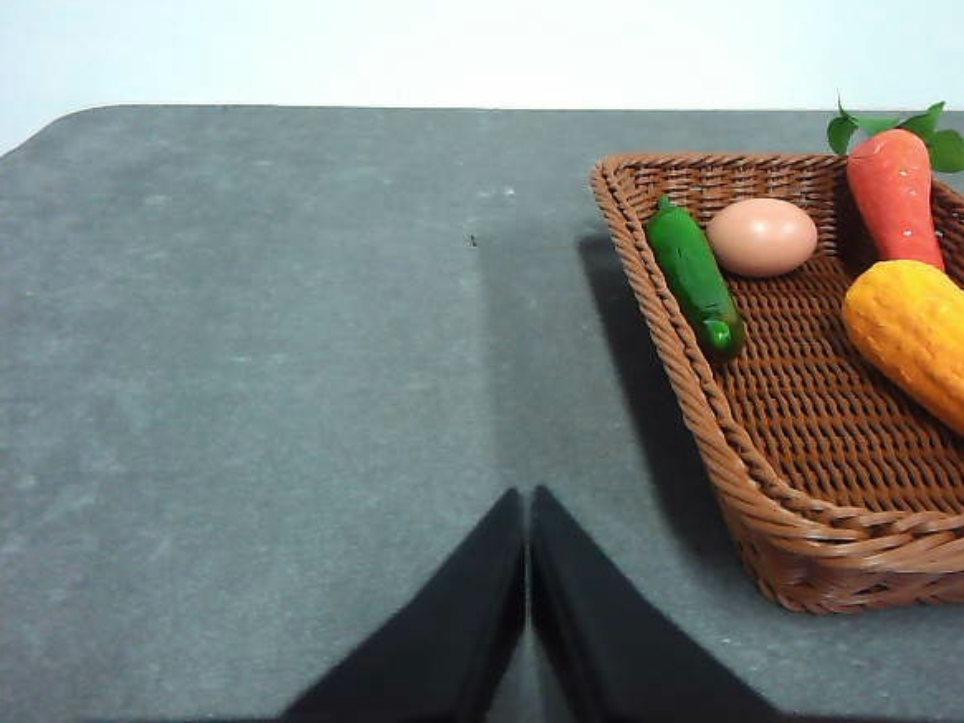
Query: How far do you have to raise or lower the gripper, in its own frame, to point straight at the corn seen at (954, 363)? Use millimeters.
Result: Down by 47 mm.
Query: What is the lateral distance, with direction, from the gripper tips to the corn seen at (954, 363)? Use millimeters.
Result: Right by 168 mm.
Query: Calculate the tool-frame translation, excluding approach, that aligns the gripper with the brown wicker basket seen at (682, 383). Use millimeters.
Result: Right by 50 mm, then down by 34 mm.
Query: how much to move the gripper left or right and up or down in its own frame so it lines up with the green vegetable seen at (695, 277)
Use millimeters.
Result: Right by 80 mm, then down by 34 mm.
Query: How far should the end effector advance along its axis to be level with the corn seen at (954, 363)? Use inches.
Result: About 6.7 in.
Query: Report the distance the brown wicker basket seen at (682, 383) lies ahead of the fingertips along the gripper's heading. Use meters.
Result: About 0.123 m.
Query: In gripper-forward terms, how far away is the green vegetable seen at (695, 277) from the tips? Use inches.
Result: About 9.6 in.
